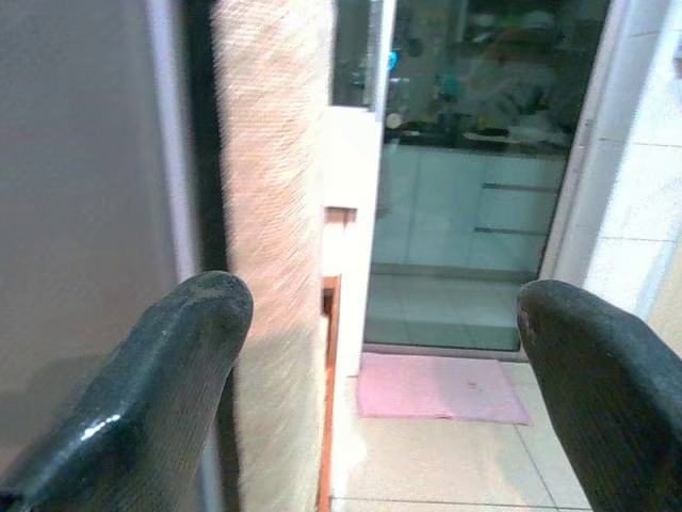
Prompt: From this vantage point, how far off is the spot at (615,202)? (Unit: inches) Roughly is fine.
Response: 48 in

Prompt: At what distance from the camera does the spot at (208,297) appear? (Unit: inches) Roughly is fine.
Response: 3 in

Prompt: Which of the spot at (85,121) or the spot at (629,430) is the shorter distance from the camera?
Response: the spot at (629,430)

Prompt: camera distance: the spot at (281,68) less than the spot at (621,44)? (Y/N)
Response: Y

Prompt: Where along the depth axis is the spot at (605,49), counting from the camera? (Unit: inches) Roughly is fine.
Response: 46 in

